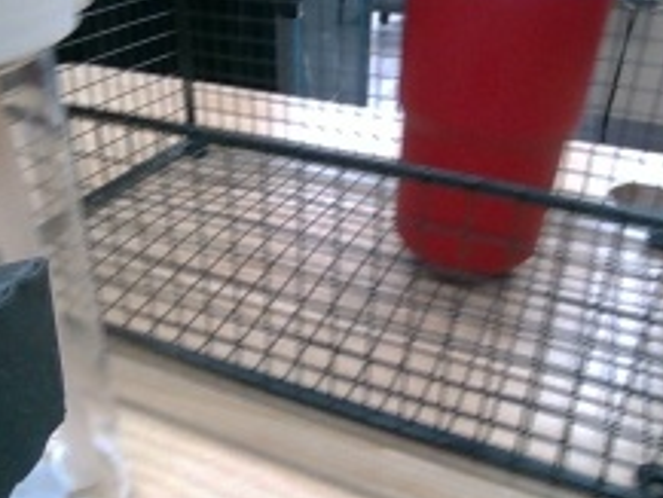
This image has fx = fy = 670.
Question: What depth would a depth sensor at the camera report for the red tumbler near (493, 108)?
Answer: 26.3 centimeters.

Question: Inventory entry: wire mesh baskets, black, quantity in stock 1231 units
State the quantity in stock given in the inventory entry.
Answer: 1231 units

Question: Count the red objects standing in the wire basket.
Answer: There is one red object in the wire basket.

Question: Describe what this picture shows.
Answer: A slightly blurry close-up shows a red tumbler-like container in a black wire mesh basket on a light wooden surface, with a clear object partly visible on the left.

